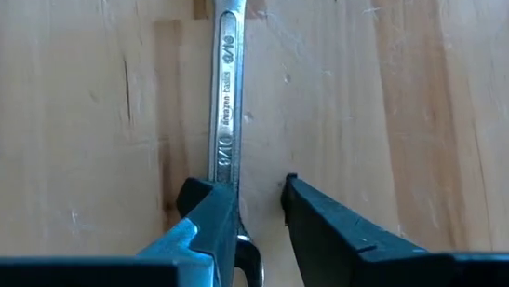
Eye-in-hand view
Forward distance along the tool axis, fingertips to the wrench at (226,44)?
Approx. 1.1cm.
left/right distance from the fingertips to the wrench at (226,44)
Roughly 1.3cm to the left.
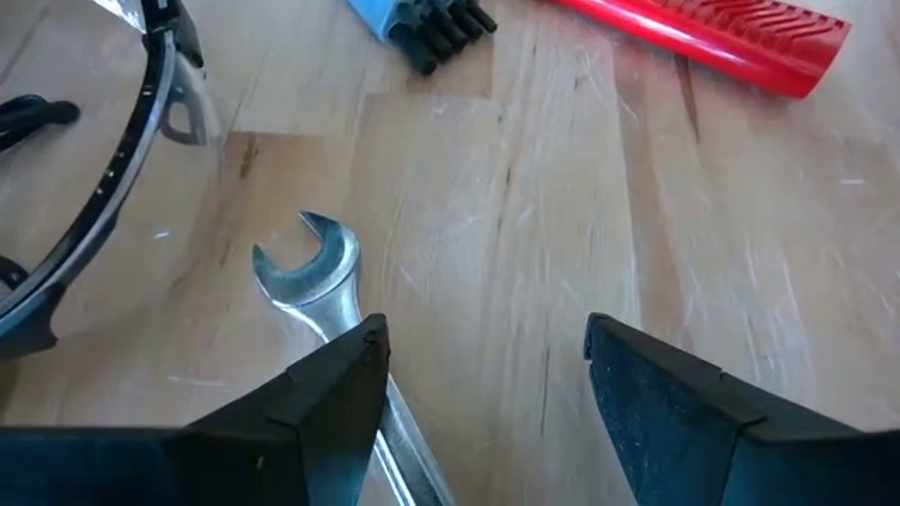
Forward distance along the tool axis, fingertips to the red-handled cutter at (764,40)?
Approx. 6.7cm.
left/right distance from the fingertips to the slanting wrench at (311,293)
Roughly 4.8cm to the left.
